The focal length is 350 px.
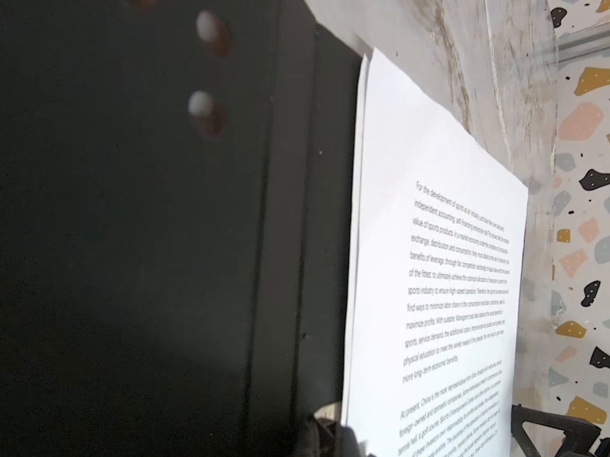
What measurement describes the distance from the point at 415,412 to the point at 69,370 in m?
0.126

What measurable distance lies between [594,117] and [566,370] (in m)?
0.384

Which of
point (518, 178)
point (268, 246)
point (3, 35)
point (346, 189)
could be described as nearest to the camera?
point (3, 35)

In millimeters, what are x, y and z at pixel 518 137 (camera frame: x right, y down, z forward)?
(196, -77, 309)

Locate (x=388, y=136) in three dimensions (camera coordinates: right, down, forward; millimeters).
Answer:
(30, -30, 124)

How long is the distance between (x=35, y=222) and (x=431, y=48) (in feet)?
0.547

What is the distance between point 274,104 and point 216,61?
0.66 inches

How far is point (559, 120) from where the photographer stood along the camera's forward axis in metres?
0.561

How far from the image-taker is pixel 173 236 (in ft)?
0.212

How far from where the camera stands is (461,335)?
0.177 metres

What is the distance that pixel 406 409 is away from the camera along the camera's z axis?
0.129 metres

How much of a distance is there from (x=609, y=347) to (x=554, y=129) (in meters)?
0.325

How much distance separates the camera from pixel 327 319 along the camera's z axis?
0.321 feet

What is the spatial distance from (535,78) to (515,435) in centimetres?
33.8

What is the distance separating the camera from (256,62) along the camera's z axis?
80 mm

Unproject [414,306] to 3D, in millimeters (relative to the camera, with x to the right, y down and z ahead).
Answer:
(45, 30, 136)

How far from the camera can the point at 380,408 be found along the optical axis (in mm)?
116

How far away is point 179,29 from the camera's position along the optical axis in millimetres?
66

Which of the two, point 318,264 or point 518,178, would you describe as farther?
point 518,178

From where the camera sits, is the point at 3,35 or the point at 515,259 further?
the point at 515,259

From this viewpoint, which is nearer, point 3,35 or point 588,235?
point 3,35

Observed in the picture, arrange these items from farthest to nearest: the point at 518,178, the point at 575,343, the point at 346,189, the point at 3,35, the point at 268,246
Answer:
1. the point at 575,343
2. the point at 518,178
3. the point at 346,189
4. the point at 268,246
5. the point at 3,35

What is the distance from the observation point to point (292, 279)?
8.8 centimetres
